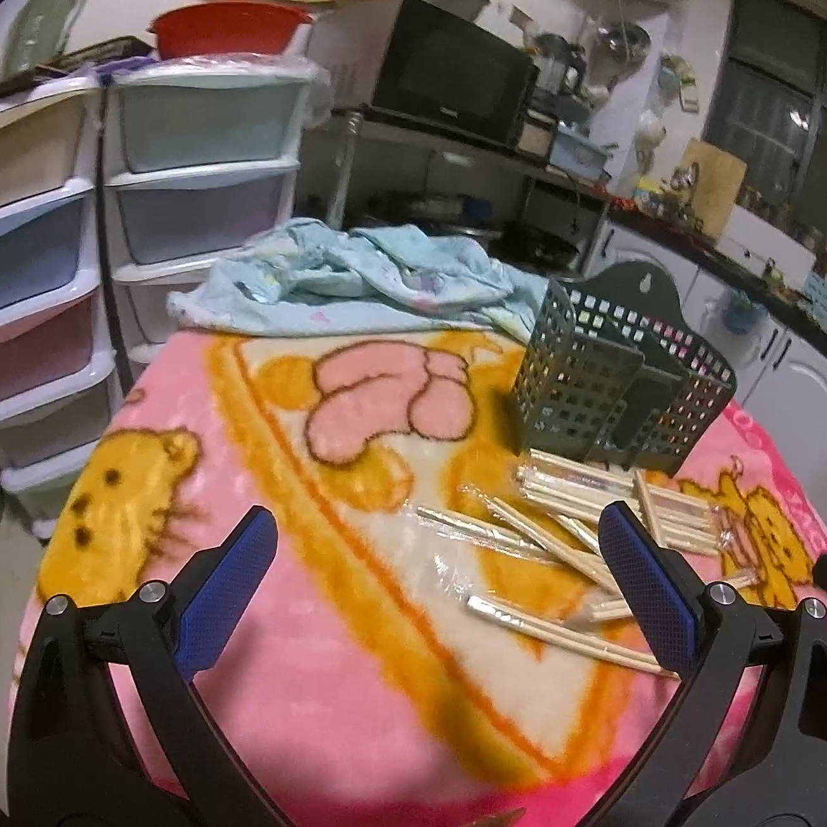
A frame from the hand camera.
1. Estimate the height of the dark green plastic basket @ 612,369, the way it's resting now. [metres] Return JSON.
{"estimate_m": 0.143}
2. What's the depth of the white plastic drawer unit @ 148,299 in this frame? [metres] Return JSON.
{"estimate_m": 0.533}
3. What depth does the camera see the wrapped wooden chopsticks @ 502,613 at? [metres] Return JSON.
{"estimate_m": 0.190}
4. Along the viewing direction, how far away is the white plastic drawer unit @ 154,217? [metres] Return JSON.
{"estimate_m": 0.460}
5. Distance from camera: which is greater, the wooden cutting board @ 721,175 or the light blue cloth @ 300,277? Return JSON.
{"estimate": "wooden cutting board"}
